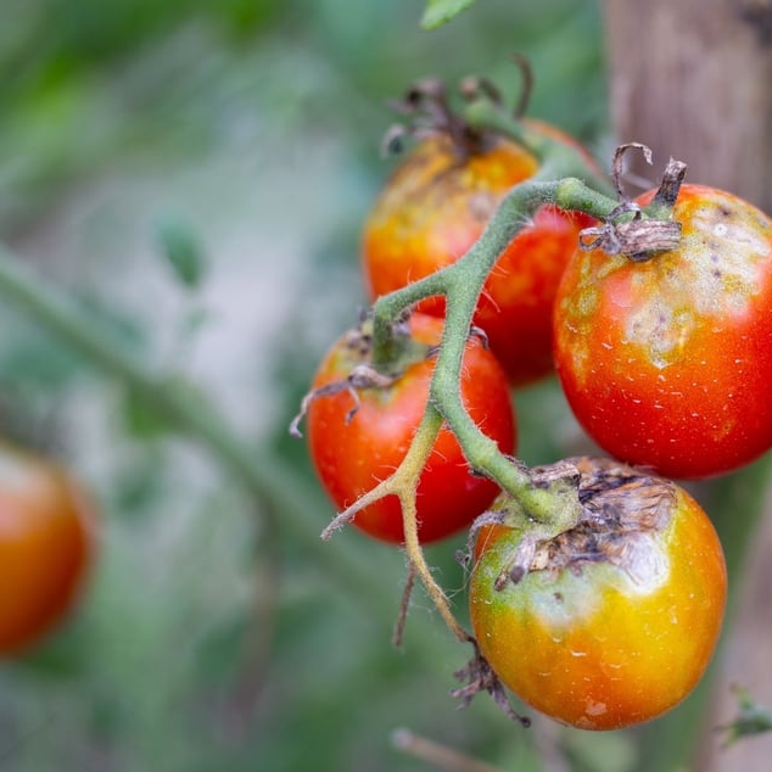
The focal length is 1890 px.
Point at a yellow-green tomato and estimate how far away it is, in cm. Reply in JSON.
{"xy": [602, 602], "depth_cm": 28.0}
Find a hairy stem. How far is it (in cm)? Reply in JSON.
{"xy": [459, 329], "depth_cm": 28.5}
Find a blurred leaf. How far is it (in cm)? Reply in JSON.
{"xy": [183, 251], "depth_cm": 43.4}
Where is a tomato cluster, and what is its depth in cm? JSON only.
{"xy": [619, 375], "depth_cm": 29.0}
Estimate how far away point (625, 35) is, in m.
0.39
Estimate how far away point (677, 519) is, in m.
0.29
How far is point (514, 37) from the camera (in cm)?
58.5
